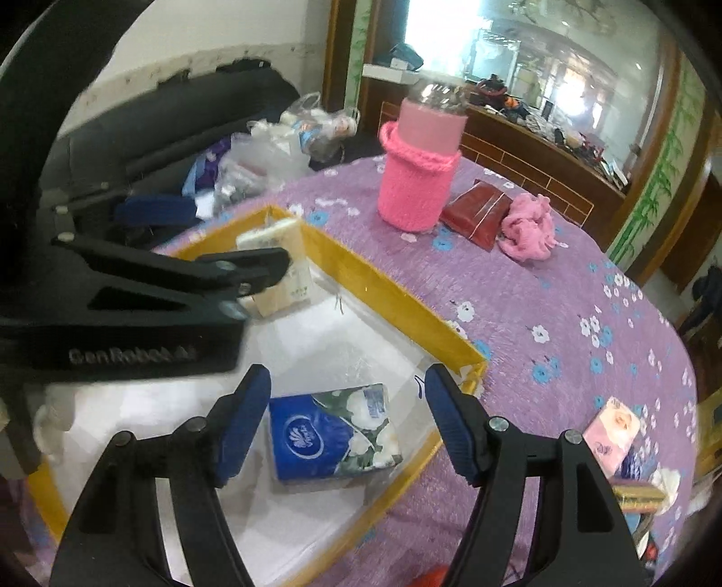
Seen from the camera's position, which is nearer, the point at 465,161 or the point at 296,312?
the point at 296,312

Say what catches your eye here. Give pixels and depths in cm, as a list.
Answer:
- blue floral tissue pack (334, 434): 13.6 cm
- cream pack (298, 275): 20.1 cm

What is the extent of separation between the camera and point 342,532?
0.118 metres

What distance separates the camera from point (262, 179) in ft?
2.530

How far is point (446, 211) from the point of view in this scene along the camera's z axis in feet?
1.037

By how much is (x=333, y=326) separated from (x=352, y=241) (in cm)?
10.2

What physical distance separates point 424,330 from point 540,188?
917 millimetres

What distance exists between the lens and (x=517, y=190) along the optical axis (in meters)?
0.406

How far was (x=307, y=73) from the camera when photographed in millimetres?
1113

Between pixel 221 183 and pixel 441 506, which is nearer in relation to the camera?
pixel 441 506

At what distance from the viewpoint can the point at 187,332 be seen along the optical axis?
0.203ft

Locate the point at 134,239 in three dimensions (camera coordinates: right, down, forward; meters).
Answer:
(-0.668, -0.178, 0.678)

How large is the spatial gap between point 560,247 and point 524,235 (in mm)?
121

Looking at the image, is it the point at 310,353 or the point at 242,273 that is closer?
the point at 242,273

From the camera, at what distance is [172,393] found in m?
0.158

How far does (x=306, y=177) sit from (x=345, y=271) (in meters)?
0.203

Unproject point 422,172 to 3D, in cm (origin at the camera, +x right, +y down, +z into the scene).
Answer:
(7.2, -11.7, 24.0)

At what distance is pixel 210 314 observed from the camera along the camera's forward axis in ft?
0.225
